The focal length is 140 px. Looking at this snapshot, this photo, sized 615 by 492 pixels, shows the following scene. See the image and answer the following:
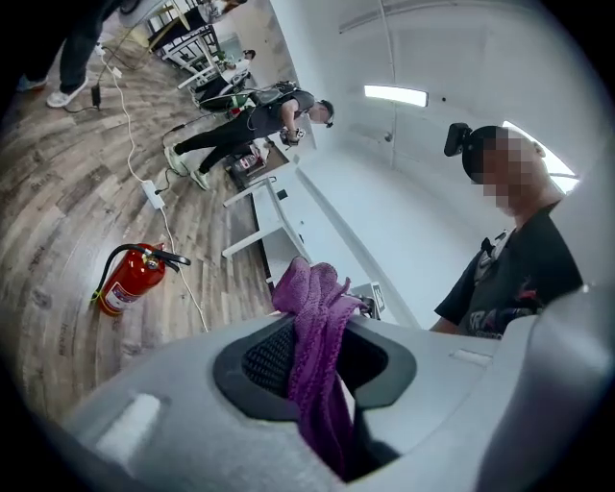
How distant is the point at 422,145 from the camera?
68.79 inches

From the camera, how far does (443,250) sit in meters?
1.500

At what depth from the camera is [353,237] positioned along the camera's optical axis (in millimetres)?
2065

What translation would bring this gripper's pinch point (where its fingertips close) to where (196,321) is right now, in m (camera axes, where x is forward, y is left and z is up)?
(0.569, 0.687, -0.425)

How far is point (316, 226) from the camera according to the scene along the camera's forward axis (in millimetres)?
2409

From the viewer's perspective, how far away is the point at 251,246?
7.064ft

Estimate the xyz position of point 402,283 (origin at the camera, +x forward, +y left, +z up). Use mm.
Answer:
(1475, -1070, -484)

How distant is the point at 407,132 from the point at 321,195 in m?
1.956

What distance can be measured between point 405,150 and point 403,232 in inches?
63.80

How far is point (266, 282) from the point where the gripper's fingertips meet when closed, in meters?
2.098

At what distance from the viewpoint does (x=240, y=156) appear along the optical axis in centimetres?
288.0

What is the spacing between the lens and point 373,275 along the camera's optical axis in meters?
1.736

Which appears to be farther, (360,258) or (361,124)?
(361,124)

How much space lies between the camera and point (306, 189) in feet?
10.008

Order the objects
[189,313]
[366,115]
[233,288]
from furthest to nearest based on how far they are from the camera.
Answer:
[366,115] → [233,288] → [189,313]

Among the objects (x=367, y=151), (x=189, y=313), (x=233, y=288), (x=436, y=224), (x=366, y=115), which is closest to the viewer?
(x=189, y=313)

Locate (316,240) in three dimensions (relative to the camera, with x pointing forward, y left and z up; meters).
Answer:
(2.253, -0.114, 0.023)

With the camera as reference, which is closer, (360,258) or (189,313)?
(189,313)

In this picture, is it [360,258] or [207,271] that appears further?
[360,258]

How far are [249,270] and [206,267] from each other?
742mm

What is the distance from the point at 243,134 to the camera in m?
1.049

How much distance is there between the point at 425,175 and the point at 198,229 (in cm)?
326.1

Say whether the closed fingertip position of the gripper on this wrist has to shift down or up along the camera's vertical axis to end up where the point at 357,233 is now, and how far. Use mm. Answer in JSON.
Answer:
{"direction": "up", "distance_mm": 183}

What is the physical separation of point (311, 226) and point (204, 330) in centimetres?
203.6

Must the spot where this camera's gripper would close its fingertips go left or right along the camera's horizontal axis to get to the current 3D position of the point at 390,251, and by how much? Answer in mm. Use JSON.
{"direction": "right", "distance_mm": 1035}

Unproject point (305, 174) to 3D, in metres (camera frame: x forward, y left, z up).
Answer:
(3.160, 0.098, 1.563)

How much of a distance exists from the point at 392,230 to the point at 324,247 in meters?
1.014
